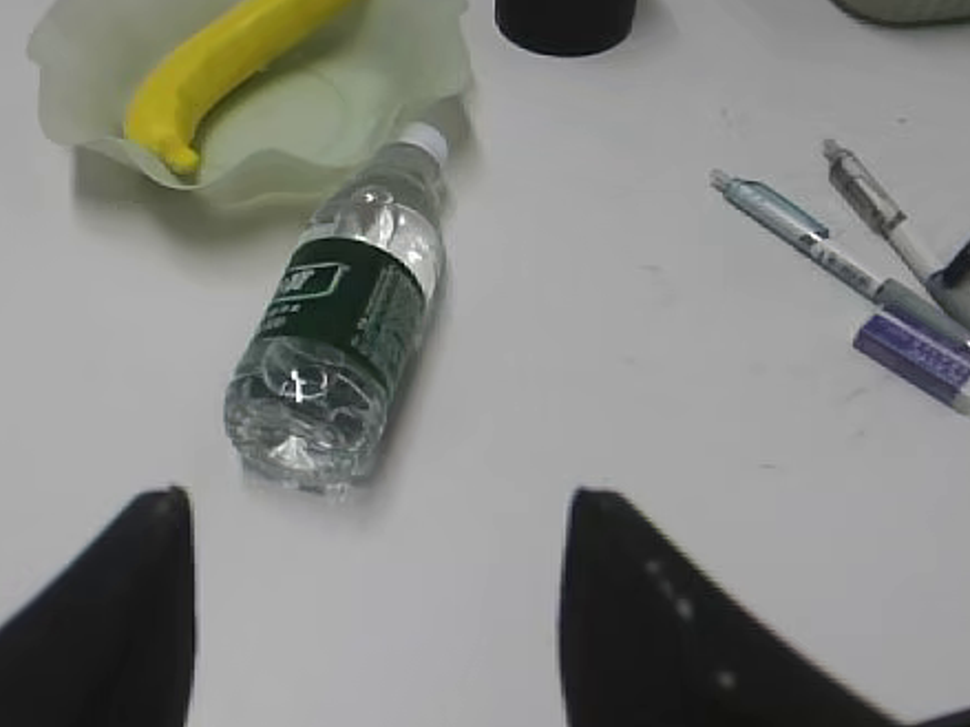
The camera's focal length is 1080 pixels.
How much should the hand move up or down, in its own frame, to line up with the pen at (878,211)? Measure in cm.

7.4 cm down

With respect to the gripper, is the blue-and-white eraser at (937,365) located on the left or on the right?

Right

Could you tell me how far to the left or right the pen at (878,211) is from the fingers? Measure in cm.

23.3 cm right

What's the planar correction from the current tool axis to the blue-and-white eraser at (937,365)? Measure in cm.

22.6 cm right, then 11.1 cm down

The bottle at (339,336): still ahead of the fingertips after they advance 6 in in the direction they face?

Yes

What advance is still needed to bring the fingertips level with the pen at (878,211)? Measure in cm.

Around 37.5 cm

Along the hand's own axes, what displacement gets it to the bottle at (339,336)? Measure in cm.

0.9 cm left, then 8.4 cm down, then 25.7 cm forward

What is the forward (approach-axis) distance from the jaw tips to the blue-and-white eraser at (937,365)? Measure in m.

Around 0.292 m

